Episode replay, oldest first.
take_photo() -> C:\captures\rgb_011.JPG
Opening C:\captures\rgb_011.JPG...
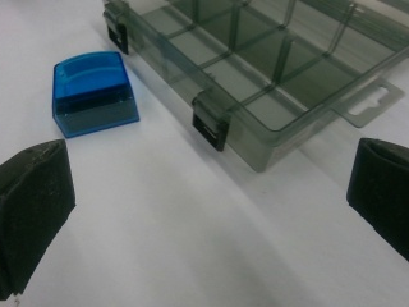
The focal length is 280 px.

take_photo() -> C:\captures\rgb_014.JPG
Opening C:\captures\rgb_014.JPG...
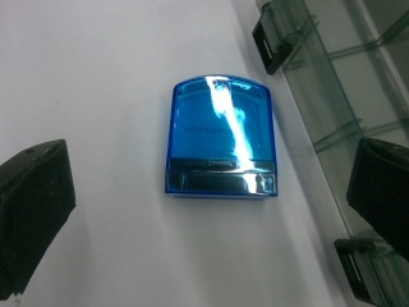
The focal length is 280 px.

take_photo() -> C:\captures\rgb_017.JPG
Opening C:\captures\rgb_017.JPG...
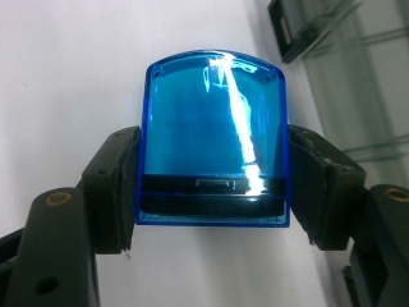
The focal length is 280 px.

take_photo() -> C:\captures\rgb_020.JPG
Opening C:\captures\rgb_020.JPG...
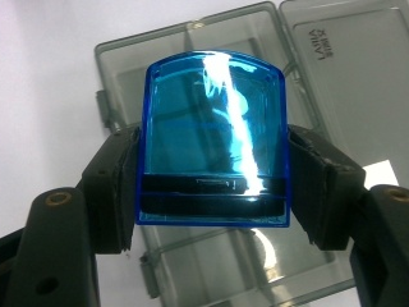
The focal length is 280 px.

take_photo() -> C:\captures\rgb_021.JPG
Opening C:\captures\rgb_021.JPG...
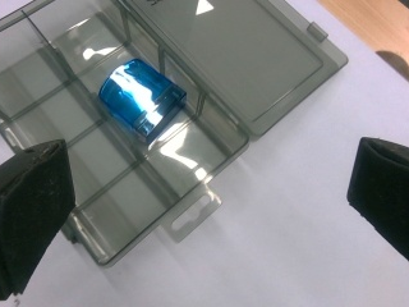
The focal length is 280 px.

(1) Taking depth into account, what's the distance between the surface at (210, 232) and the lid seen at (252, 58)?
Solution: 16.1 cm.
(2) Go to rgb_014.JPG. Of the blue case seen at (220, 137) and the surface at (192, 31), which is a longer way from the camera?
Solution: The surface at (192, 31).
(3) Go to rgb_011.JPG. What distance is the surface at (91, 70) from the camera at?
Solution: 18.3 cm.
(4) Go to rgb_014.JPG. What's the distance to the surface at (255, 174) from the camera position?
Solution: 12.6 cm.
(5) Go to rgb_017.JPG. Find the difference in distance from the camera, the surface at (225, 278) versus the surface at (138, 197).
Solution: 3.0 cm.
